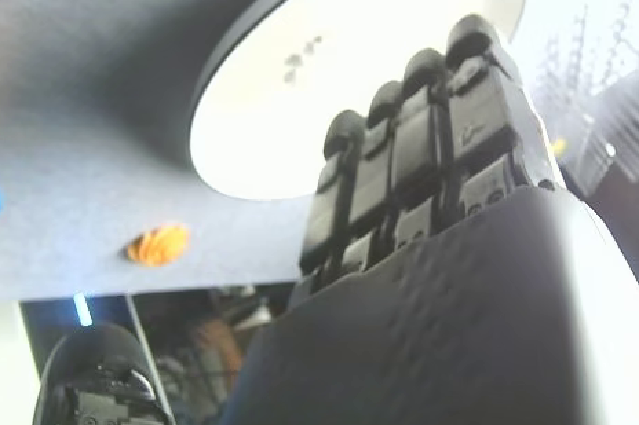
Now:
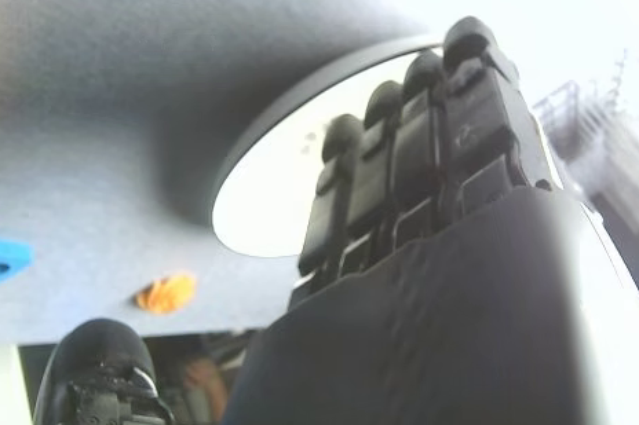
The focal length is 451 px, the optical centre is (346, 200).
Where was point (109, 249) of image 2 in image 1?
[88, 195]
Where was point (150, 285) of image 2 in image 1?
[140, 237]
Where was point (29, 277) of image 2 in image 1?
[5, 226]
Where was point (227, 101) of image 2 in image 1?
[195, 16]
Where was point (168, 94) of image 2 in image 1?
[124, 5]
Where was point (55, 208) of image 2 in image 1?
[18, 146]
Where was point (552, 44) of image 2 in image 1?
out of view
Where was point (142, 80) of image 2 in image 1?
out of view
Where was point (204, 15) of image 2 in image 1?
out of view
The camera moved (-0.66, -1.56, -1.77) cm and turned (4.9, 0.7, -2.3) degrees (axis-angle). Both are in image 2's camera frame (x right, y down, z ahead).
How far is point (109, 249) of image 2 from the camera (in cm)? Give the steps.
Match in image 1: (88, 195)
Lens distortion: small
Corrected for the turn = (88, 195) rotated by (-4.9, -0.7, 2.3) degrees = (80, 223)
Shift in x = 80 − 109 = -29 px
Pixels from centre = 80 − 346 = -266 px
Depth = (focal length × move right − pixels from centre × move ahead) / shift = (451 × (-0.66) − (-266) × (-1.77)) / (-29) = (-297.66 − 470.82) / (-29) = -768.48 / (-29) = 26.5 cm
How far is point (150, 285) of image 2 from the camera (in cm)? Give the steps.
Match in image 1: (140, 237)
Lens distortion: small
Corrected for the turn = (140, 237) rotated by (-4.9, -0.7, 2.3) degrees = (129, 268)
Shift in x = 129 − 150 = -21 px
Pixels from centre = 129 − 346 = -217 px
Depth = (focal length × move right − pixels from centre × move ahead) / shift = (451 × (-0.66) − (-217) × (-1.77)) / (-21) = (-297.66 − 384.09) / (-21) = -681.75 / (-21) = 32.5 cm
